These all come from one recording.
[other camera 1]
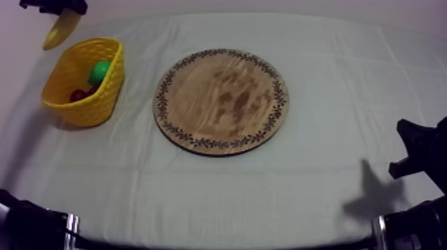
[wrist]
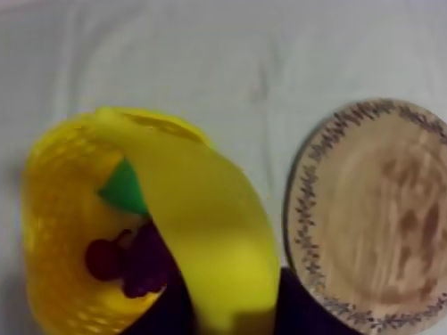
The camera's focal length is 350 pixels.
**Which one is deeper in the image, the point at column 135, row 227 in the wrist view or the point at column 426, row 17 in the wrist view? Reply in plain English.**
Of the point at column 426, row 17 in the wrist view and the point at column 135, row 227 in the wrist view, the one with the larger depth is the point at column 426, row 17 in the wrist view.

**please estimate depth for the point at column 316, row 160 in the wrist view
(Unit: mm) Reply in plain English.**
The camera is separated from the point at column 316, row 160 in the wrist view by 429 mm.

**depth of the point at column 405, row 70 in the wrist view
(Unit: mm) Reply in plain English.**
The distance between the lens and the point at column 405, row 70 in the wrist view is 450 mm.

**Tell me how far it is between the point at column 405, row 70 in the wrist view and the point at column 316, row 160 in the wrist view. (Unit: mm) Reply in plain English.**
The point at column 405, row 70 in the wrist view and the point at column 316, row 160 in the wrist view sit about 207 mm from each other.

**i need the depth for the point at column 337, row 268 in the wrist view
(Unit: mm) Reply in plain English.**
The point at column 337, row 268 in the wrist view lies at roughly 410 mm from the camera.

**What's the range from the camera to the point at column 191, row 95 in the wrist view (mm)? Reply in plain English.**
The camera depth at the point at column 191, row 95 in the wrist view is 438 mm.

